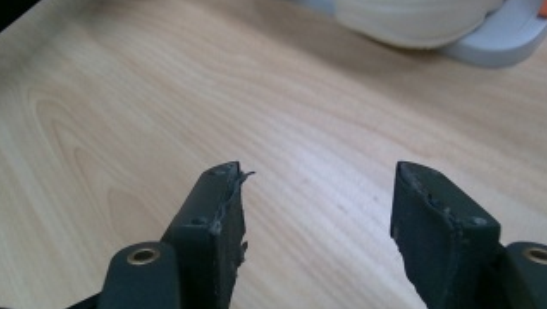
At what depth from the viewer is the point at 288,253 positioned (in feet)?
0.594

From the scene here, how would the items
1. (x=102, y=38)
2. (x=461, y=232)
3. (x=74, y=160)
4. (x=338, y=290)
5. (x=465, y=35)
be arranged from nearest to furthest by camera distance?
(x=461, y=232)
(x=338, y=290)
(x=465, y=35)
(x=74, y=160)
(x=102, y=38)

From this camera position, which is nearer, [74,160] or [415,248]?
[415,248]

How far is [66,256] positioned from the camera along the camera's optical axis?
22.9cm

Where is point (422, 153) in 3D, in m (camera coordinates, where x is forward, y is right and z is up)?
(0.185, 0.075, 0.000)

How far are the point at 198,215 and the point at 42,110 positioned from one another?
12.22 inches

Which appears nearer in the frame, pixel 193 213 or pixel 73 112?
pixel 193 213

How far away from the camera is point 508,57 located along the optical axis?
0.190m

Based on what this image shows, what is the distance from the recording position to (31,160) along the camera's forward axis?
11.50 inches

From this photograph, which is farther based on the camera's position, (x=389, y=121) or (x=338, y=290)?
(x=389, y=121)

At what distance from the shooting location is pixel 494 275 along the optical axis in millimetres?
68

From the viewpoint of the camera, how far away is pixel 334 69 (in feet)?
0.772

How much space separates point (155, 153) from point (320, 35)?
0.448 feet

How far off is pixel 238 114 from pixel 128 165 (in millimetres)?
82

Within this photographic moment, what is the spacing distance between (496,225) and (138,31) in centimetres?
33.8

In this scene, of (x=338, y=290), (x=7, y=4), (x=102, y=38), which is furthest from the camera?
(x=7, y=4)

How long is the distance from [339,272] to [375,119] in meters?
0.086

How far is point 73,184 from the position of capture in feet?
0.857

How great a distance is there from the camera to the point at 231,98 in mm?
253

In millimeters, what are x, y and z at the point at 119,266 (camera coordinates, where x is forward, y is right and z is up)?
(66, -27, -20)

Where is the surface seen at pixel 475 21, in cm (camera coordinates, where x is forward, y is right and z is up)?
(19.3, 10.5, 6.9)

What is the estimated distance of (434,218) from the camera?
0.077m

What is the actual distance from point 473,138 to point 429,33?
0.058 meters
